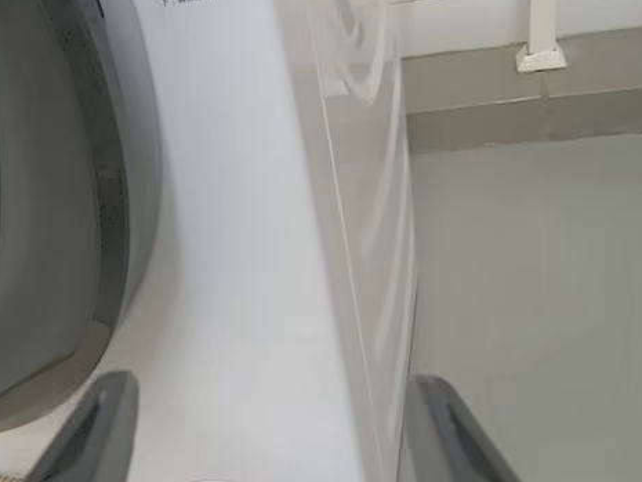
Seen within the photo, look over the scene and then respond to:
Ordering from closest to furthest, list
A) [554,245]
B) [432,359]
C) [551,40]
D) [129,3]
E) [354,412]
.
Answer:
[129,3] < [354,412] < [432,359] < [554,245] < [551,40]

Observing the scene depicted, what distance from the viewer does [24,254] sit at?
29.5 centimetres

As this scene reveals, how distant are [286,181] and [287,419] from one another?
0.157 metres

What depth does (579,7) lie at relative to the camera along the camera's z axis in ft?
3.336

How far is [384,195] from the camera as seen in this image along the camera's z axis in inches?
19.52

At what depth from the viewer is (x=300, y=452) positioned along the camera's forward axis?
40.1 centimetres

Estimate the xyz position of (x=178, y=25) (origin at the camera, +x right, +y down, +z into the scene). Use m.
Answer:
(-0.057, -0.087, 0.267)

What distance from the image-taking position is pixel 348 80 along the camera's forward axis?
1.239ft

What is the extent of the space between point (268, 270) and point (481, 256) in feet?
1.642

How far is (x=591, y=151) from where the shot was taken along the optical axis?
0.945m

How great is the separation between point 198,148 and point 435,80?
2.467ft

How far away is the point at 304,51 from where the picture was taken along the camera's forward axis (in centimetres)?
29.5

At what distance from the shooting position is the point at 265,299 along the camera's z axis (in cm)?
33.7

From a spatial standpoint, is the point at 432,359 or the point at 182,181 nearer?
the point at 182,181

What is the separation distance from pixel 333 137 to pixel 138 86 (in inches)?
4.24

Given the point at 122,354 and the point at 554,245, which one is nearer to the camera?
the point at 122,354

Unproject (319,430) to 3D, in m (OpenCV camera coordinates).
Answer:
(-0.001, 0.110, 0.386)

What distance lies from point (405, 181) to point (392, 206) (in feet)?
0.280

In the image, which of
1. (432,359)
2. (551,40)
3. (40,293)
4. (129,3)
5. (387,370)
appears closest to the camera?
(129,3)

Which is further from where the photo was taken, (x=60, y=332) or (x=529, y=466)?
(x=529, y=466)

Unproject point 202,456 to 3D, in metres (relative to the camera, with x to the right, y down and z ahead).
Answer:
(-0.076, 0.139, 0.419)

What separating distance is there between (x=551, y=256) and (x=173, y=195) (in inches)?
21.85

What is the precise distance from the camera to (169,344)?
1.208 feet
